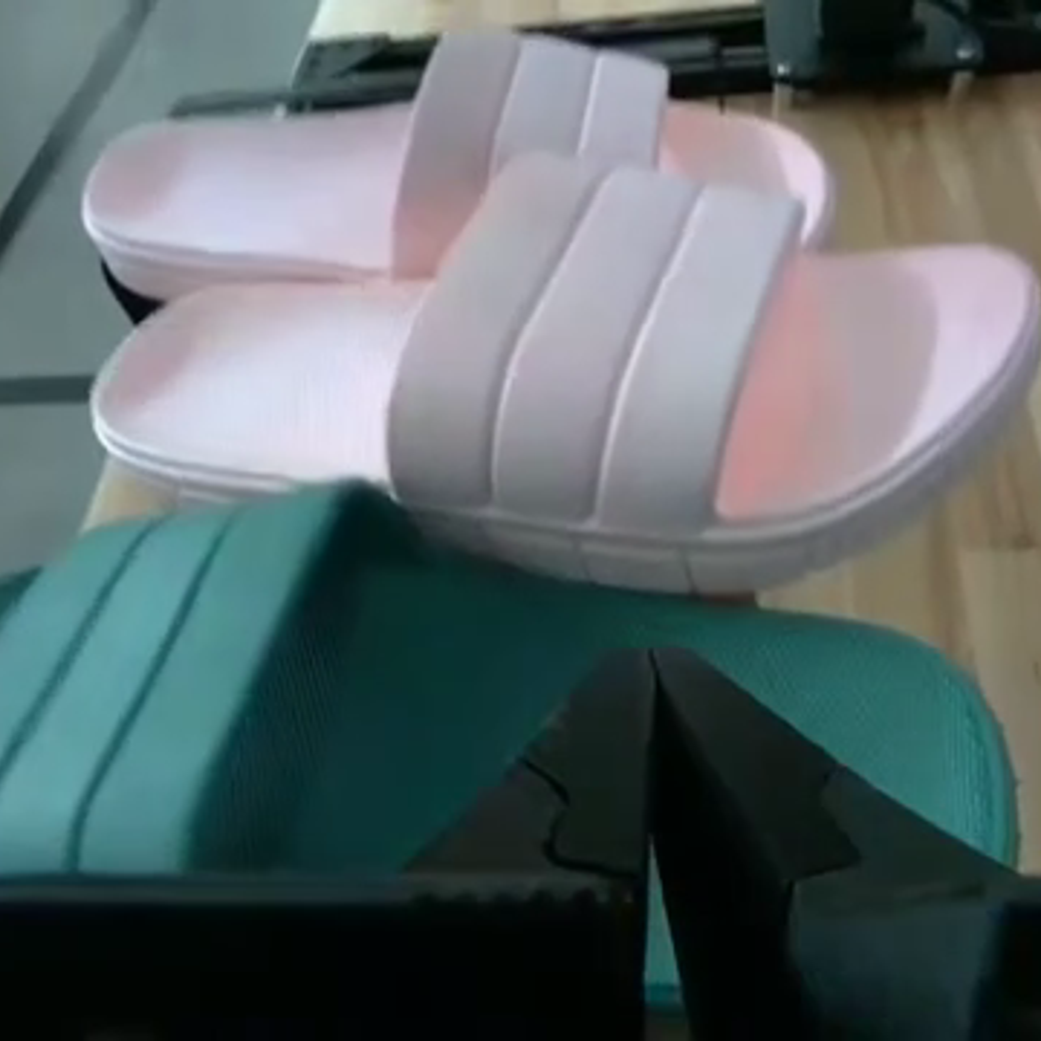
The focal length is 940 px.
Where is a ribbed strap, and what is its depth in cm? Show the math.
Pixel: (585, 331)
Edges: (427, 303), (739, 392)
Span in pixels = sqrt((739 - 427)**2 + (392 - 303)**2) = 324 px
Physical span ~ 7.7 cm
Distance = focal length * physical span / span in pixels = 940 * 7.7 / 324 = 22.3 cm
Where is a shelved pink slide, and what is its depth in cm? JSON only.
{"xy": [663, 403], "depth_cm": 20.3}
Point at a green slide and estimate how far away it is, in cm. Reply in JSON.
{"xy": [226, 698], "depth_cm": 16.1}
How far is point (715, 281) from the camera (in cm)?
21.3
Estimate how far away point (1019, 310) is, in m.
0.187
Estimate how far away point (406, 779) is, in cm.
18.6
